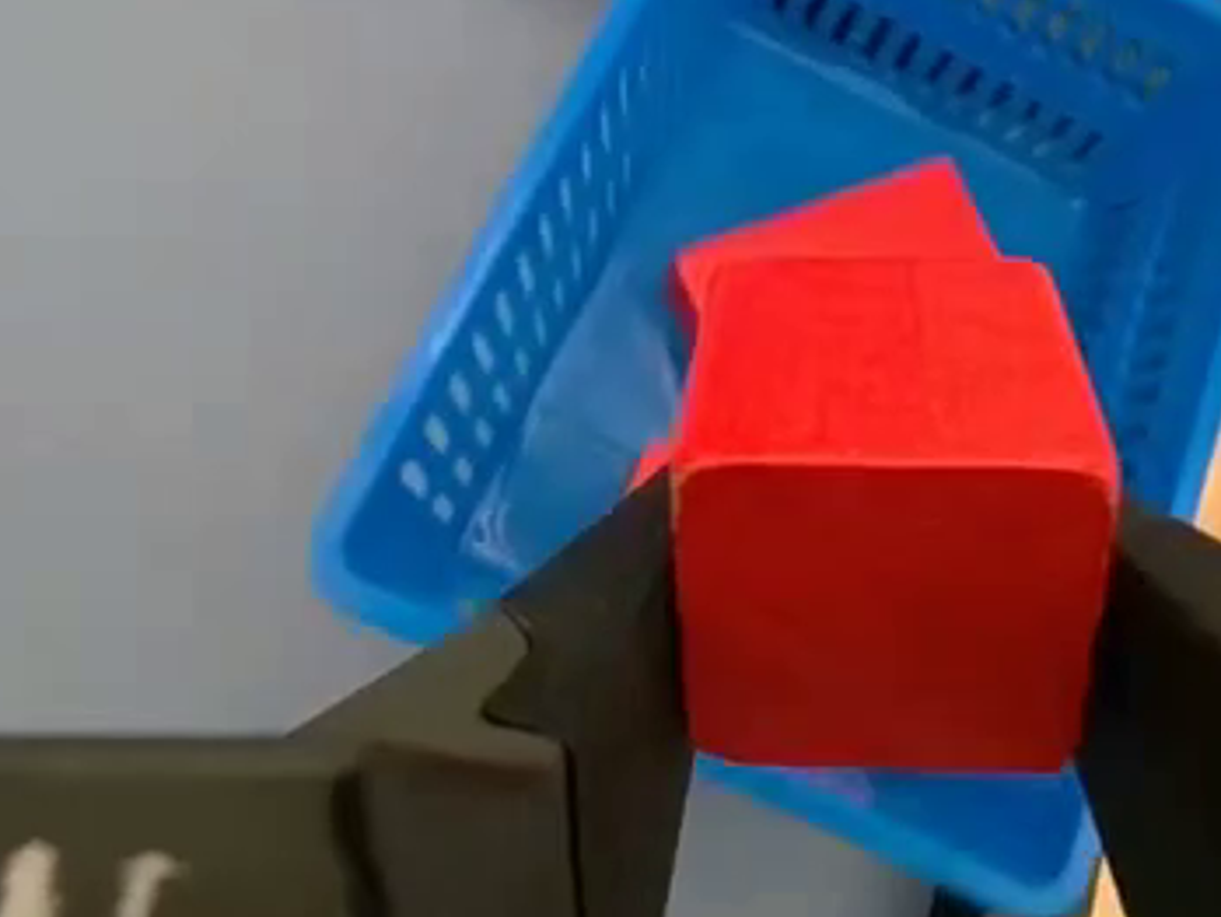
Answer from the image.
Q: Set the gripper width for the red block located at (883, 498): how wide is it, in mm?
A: 31
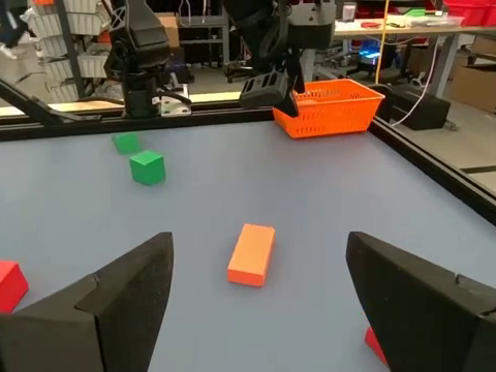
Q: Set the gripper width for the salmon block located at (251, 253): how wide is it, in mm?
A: 31
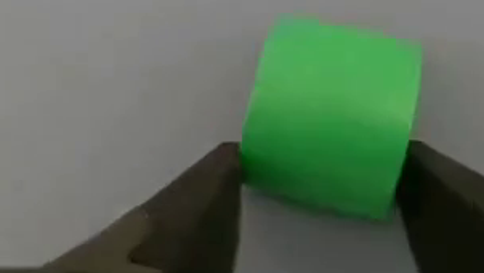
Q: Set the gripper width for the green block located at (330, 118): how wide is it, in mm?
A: 29
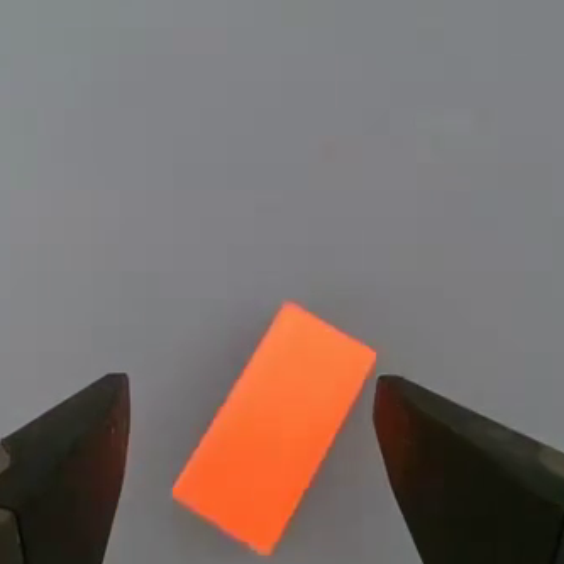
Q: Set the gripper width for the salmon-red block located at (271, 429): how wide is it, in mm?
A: 30
